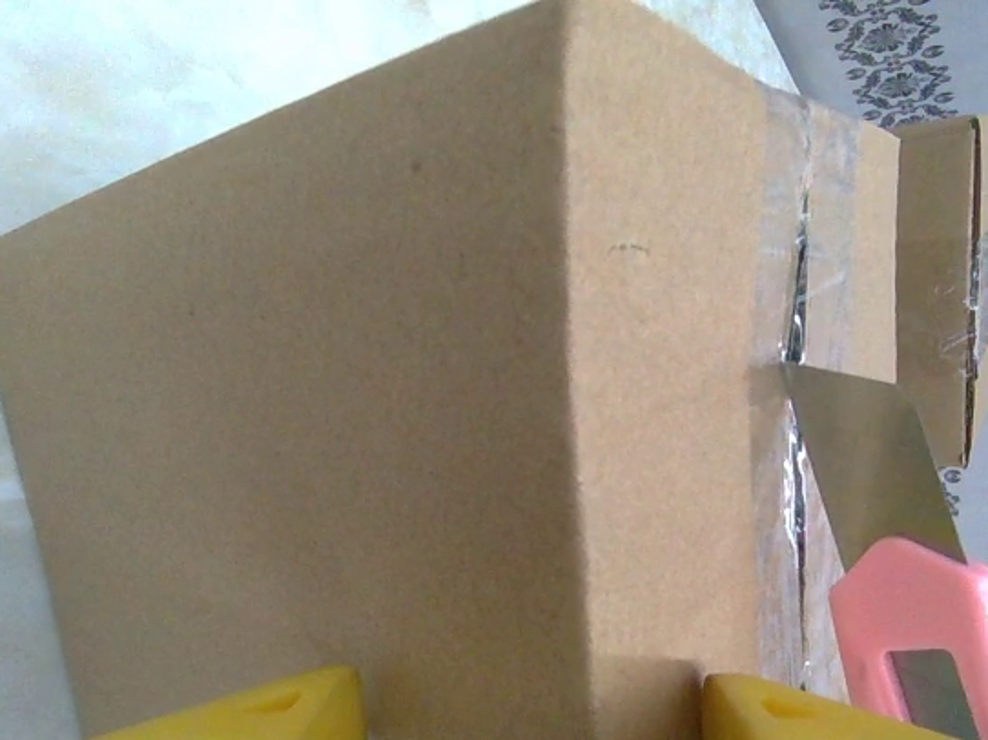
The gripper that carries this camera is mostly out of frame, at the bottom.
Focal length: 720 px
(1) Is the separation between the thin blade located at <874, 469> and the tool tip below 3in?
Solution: Yep
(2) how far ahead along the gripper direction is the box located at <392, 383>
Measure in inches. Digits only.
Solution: 0.3
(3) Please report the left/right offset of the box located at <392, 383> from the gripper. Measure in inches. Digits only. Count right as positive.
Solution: -0.6
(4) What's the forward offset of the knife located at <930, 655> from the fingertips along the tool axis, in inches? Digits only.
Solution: 0.5
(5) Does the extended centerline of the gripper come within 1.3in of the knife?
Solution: Nope
